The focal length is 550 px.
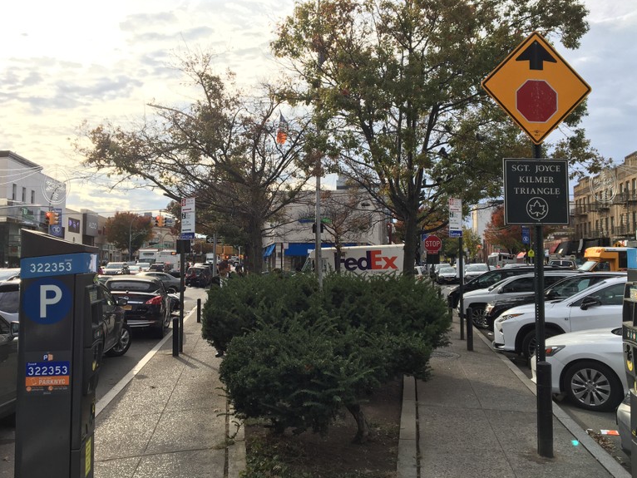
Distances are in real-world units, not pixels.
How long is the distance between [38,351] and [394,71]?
11697 millimetres

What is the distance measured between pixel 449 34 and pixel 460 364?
26.3 ft

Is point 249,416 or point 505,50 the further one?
point 505,50

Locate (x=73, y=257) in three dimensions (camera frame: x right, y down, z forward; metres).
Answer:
(-1.60, 0.12, 3.57)

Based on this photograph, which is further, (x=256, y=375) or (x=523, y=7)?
(x=523, y=7)

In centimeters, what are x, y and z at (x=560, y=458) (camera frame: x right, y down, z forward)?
(232, 210, 523)

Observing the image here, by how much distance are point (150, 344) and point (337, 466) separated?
9.32 meters

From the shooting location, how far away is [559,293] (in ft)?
40.5

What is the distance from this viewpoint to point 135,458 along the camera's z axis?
529 centimetres

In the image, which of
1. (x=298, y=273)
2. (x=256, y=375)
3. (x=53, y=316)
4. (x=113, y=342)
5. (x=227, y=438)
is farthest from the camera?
(x=113, y=342)

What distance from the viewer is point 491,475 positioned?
189 inches

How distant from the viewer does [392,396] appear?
7.63 meters

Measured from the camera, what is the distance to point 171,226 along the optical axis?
51.0 m

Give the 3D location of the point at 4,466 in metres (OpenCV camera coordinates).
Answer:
(-3.12, 2.27, 5.43)

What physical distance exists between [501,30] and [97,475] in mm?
12750

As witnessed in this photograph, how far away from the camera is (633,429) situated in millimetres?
3544

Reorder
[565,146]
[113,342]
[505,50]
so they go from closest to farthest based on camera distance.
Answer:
1. [113,342]
2. [505,50]
3. [565,146]

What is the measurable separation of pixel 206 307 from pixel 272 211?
13521 millimetres

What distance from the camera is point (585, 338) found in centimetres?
743

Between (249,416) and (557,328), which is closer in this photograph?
(249,416)

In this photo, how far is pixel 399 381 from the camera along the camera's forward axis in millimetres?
8325

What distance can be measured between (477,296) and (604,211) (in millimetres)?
41620

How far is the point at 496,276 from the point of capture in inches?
756
